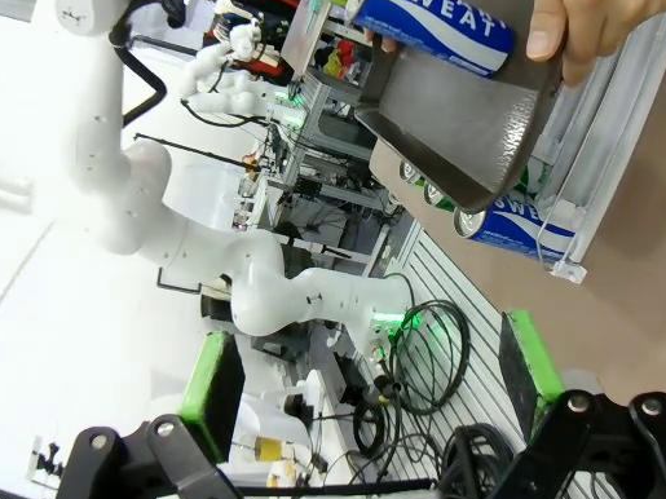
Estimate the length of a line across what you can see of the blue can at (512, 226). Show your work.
Actual size ≈ 4.9 cm
Edge pixels: (507, 249), (520, 201)
Apparent size = √((520 - 507)² + (249 - 201)²) = 50 px
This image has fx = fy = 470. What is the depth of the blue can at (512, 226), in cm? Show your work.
Depth = focal length · actual size / apparent size = 470 · 4.9 / 50 = 46.1 cm
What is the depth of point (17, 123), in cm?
319.5
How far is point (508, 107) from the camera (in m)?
0.371
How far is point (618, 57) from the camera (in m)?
0.489
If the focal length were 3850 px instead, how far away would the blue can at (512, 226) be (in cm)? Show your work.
Depth = focal length · actual size / apparent size = 3850 · 4.9 / 50 = 377.3 cm
